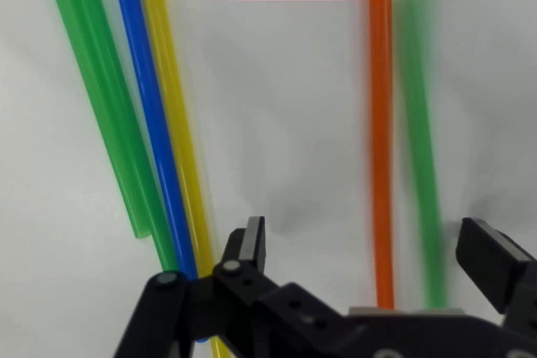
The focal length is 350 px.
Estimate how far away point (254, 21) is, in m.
0.134
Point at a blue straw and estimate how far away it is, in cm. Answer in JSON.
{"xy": [135, 37], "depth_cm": 13.4}
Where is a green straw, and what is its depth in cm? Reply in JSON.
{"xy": [132, 182], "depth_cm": 15.5}
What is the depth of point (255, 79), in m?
0.141
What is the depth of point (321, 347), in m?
0.075
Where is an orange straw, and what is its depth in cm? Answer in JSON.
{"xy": [379, 57], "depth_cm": 13.5}
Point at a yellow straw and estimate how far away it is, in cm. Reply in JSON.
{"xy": [178, 122], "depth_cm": 14.6}
